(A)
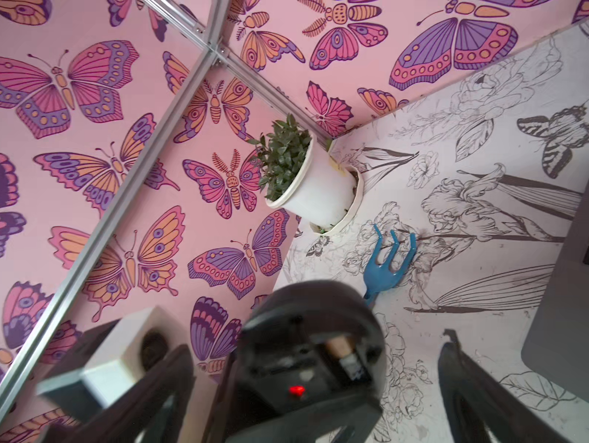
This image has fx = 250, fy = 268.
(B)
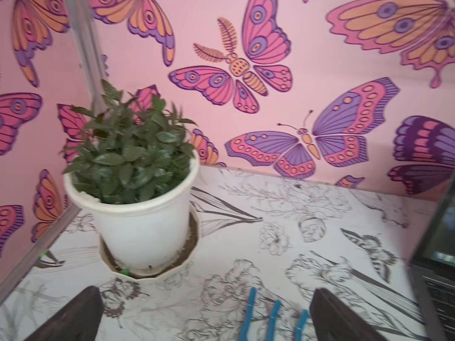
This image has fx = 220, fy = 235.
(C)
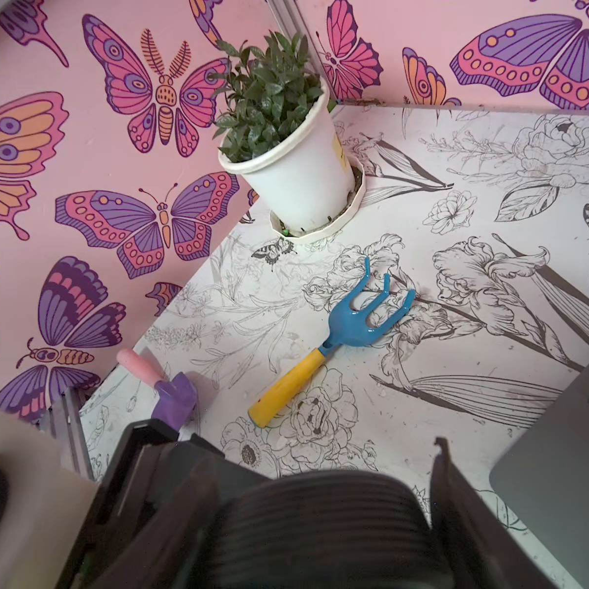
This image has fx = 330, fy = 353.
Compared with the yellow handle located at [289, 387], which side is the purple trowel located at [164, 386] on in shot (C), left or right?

left

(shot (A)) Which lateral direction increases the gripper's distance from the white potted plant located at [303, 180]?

right

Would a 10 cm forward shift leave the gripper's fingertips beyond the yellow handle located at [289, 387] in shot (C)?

no

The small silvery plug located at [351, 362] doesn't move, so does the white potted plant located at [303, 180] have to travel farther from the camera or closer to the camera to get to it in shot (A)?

closer

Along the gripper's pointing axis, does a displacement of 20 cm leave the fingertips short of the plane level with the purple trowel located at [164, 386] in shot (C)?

yes

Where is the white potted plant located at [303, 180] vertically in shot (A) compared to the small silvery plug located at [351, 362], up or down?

up

